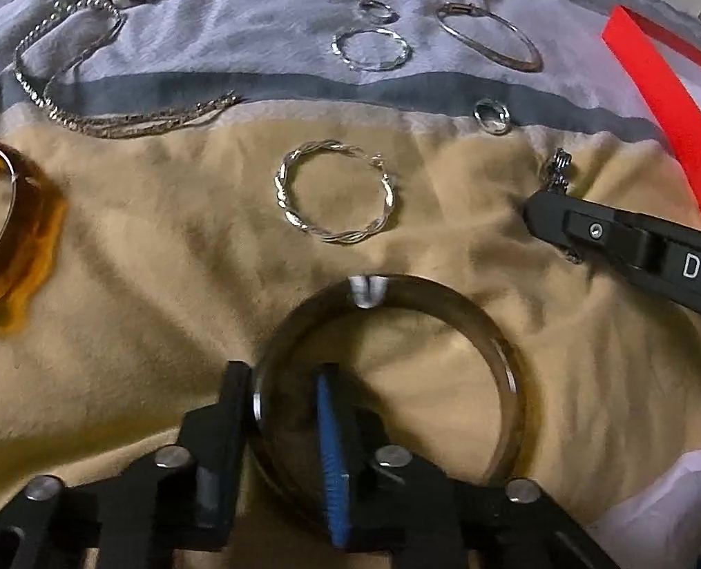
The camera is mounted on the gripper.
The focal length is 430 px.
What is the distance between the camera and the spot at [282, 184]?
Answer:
approx. 135 millimetres
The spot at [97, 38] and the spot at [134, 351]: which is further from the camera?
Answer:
the spot at [97, 38]
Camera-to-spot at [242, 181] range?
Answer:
approx. 132 millimetres
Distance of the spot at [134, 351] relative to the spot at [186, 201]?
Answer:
approx. 49 millimetres
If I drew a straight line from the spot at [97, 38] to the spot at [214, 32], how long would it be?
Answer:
approx. 60 millimetres
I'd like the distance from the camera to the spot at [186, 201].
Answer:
approx. 122 millimetres
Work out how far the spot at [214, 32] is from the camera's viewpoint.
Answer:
approx. 171 millimetres
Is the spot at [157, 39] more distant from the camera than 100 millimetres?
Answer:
yes
